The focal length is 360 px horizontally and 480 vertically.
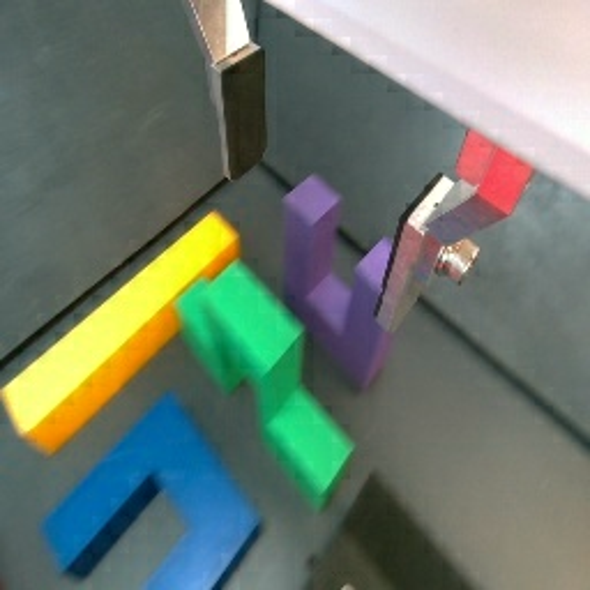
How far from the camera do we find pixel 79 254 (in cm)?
33.7

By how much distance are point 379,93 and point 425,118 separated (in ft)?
0.169

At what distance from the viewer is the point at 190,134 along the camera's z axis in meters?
0.396

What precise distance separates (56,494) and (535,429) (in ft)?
1.252

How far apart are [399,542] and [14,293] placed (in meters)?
0.342

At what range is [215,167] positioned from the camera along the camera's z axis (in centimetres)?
41.6

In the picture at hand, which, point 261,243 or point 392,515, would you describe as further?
point 261,243

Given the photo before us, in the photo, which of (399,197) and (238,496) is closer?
(238,496)

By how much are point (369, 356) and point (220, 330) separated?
11.6cm

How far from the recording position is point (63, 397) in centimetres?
26.2

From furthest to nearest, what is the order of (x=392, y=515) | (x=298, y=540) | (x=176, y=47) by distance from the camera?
(x=176, y=47)
(x=298, y=540)
(x=392, y=515)

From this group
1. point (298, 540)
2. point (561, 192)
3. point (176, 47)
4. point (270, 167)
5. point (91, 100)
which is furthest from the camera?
point (270, 167)

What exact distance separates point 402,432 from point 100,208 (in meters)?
0.316

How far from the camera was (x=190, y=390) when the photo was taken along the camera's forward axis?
0.306 m

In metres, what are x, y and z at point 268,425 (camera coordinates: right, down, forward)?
(-0.014, 0.067, 0.253)

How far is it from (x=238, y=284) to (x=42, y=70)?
0.249 metres

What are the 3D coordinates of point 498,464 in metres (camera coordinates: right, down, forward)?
(0.168, 0.100, 0.285)

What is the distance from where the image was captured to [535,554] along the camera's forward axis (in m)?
0.256

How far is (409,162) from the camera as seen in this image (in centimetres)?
35.2

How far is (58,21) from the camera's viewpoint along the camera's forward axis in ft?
1.052

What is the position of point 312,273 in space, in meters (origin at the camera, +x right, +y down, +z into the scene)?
(0.020, -0.015, 0.298)

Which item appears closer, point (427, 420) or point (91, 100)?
point (427, 420)

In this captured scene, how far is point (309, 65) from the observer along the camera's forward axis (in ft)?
1.310
